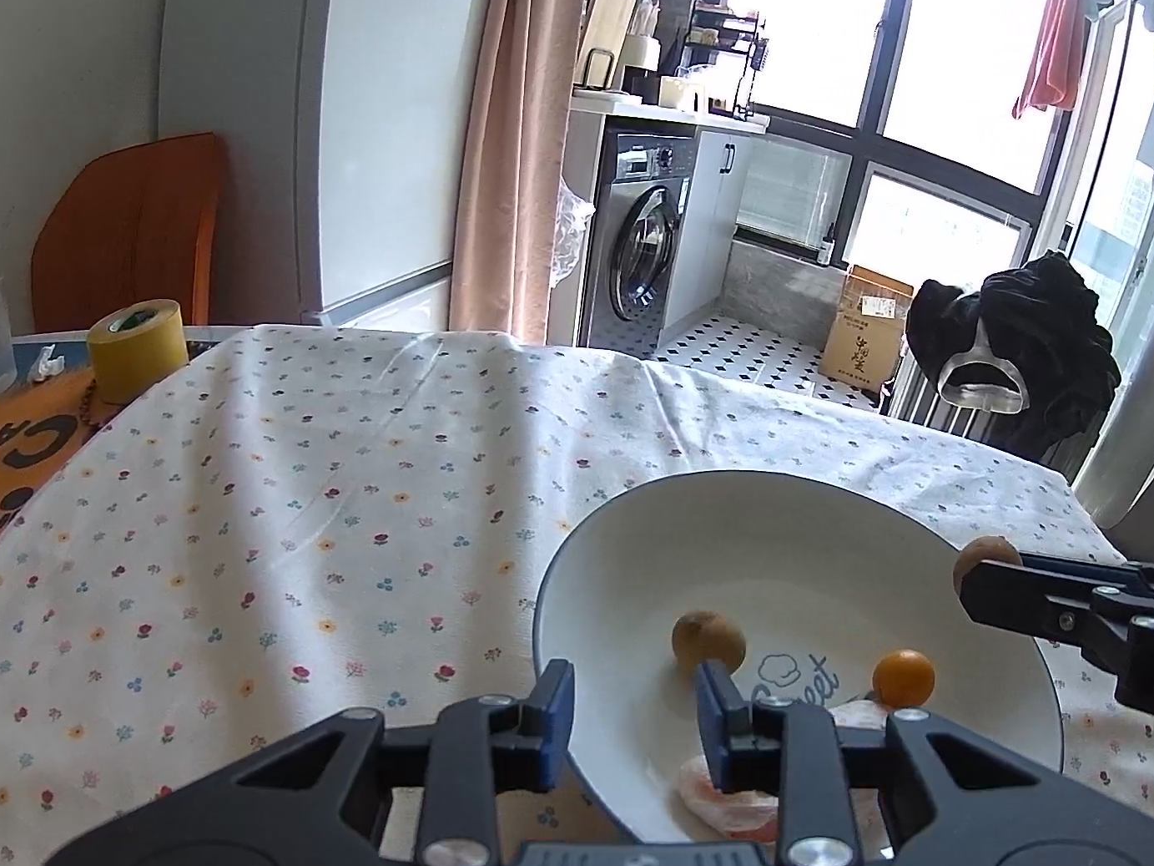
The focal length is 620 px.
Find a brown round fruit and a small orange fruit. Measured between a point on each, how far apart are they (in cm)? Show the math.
Brown round fruit: at (703, 634), depth ~ 22.3 cm
Small orange fruit: at (903, 676), depth ~ 22.1 cm
Gap in the image plane ~ 8.1 cm
Depth gap = 22.3 - 22.1 = 0.2 cm
Total distance = sqrt(gap in the image plane**2 + depth gap**2) = sqrt(8.1**2 + 0.2**2) = 8.1 cm
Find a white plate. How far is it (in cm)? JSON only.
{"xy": [828, 581], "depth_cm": 27.3}
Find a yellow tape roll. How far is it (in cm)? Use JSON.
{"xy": [138, 344], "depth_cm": 30.8}
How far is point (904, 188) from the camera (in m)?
2.193
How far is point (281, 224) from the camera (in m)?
0.737
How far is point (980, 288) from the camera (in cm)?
102.4
